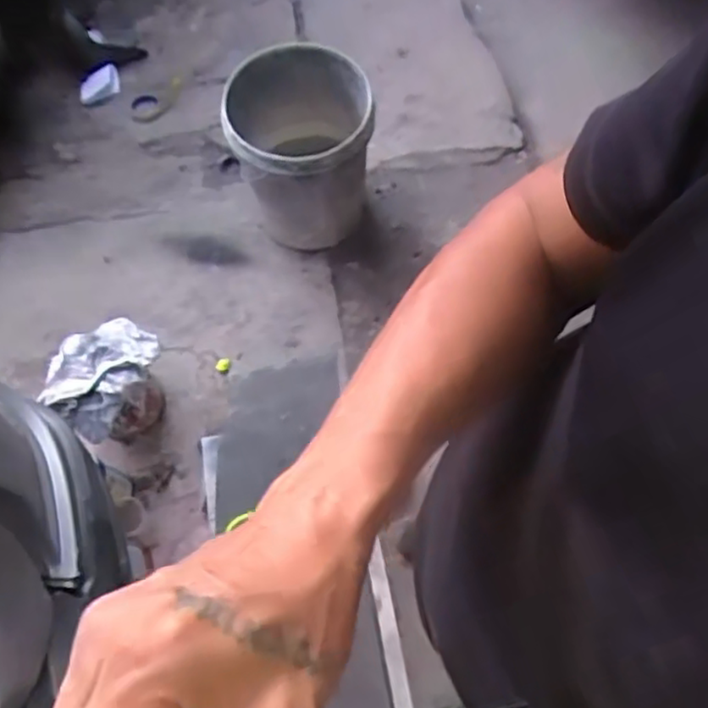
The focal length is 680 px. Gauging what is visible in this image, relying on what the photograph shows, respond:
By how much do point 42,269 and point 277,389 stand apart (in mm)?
822

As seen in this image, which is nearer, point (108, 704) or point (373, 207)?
point (108, 704)

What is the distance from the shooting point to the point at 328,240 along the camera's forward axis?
1.54m

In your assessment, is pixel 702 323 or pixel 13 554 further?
pixel 13 554

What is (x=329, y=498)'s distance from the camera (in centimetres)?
26.6

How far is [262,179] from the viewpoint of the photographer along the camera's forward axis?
1370 mm

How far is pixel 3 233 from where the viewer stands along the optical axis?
169.1 cm

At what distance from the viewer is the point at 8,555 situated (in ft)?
2.56

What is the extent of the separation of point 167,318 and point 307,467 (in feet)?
4.35

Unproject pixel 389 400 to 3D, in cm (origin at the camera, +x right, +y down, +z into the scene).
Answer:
(1.6, 2.1, 30.8)

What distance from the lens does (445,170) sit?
165.7 cm

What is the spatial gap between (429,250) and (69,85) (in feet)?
3.41

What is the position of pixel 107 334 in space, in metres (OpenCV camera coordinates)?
(-0.490, -0.038, 1.346)

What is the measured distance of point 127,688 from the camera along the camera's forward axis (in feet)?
0.63

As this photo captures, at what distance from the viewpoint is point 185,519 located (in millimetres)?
1327

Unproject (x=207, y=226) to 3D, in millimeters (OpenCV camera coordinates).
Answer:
(-363, -315, 1678)

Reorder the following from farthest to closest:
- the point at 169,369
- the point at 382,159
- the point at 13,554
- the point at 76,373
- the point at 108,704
the point at 382,159 > the point at 169,369 > the point at 76,373 > the point at 13,554 > the point at 108,704

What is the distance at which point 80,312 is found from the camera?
5.350 feet

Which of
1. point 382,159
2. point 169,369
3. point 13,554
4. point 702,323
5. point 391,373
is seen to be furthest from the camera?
point 382,159

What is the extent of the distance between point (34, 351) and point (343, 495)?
154.8cm

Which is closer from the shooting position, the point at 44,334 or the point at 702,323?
the point at 702,323

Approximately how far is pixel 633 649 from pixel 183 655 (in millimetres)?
189

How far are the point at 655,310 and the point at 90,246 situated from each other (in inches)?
61.77
